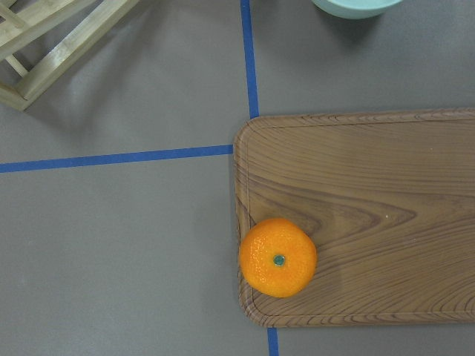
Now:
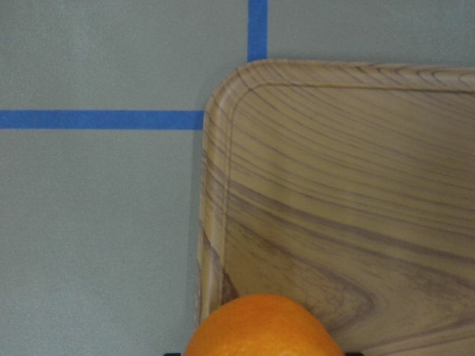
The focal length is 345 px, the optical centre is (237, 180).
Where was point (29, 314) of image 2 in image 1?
[154, 249]
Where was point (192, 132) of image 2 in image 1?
[227, 155]
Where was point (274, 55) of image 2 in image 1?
[262, 114]
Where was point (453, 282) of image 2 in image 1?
[356, 211]
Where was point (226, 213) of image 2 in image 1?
[248, 188]
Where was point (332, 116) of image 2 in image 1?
[292, 140]
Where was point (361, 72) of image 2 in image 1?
[303, 119]
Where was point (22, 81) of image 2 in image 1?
[144, 136]
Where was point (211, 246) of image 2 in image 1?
[243, 204]
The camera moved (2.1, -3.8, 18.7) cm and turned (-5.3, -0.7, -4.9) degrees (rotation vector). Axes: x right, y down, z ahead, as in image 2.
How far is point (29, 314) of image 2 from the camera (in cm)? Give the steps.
Match in image 1: (154, 249)
Lens distortion: small
Corrected for the turn = (154, 249) rotated by (5.3, 0.7, 4.9) degrees = (155, 209)
Shift in x = 155 - 29 = 126 px
Pixels from centre = 155 - 237 = -82 px
Depth = (focal length * move right - pixels from centre * move ahead) / shift = (345 * 2.1 - (-82) * 18.7) / 126 = (724.5 - (-1533.4)) / 126 = 2257.9 / 126 = 17.9 cm
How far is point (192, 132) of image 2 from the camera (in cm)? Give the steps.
Match in image 1: (227, 155)
Lens distortion: small
Corrected for the turn = (227, 155) rotated by (5.3, 0.7, 4.9) degrees = (235, 122)
Shift in x = 235 - 192 = 43 px
Pixels from centre = 235 - 237 = -2 px
Depth = (focal length * move right - pixels from centre * move ahead) / shift = (345 * 2.1 - (-2) * 18.7) / 43 = (724.5 - (-37.4)) / 43 = 761.9 / 43 = 17.7 cm
